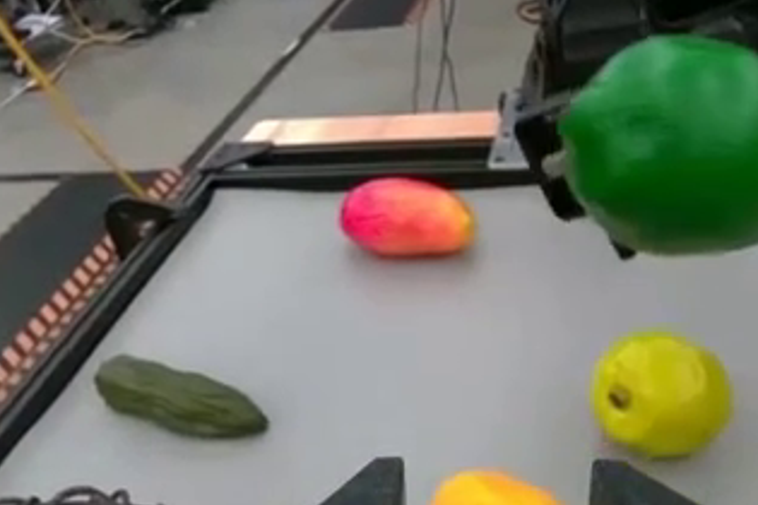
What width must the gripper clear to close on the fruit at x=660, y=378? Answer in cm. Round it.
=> Maybe 7 centimeters.
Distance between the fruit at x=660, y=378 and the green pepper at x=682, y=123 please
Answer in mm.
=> Around 210 millimeters, point to point.
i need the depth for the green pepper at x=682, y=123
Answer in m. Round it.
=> 0.22 meters, roughly.
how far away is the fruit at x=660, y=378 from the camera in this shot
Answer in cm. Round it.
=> Maybe 41 centimeters.
